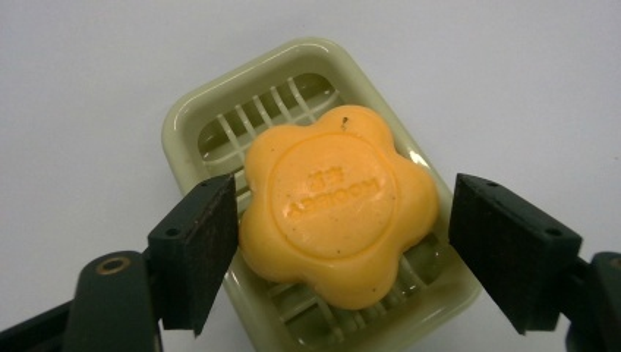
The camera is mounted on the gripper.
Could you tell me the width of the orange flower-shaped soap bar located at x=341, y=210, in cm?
5.4 centimeters
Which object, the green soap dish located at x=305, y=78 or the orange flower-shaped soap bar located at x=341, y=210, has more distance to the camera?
the green soap dish
